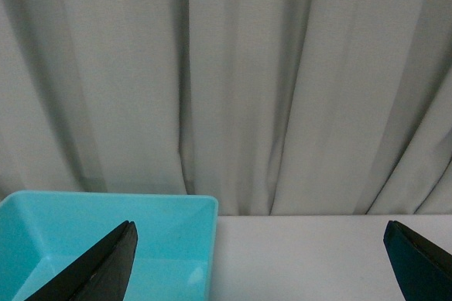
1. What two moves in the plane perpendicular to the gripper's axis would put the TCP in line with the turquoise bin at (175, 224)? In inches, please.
Left 2.8 inches; down 7.3 inches.
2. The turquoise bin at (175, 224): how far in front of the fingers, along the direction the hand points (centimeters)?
20.6 centimeters.
